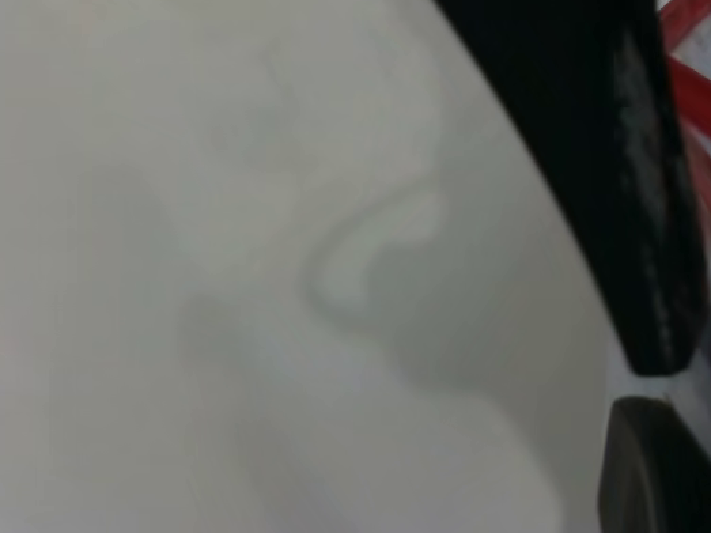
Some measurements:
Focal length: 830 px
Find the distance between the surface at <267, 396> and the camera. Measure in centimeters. About 32.9 centimeters.
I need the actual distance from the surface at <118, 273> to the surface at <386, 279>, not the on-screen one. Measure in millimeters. About 123 millimeters.
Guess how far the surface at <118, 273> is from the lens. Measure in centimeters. About 37.0 centimeters.
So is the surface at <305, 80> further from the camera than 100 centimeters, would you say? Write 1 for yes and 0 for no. 0
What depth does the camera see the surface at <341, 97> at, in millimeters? About 374 millimeters.
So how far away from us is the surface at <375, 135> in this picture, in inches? About 14.2 inches.
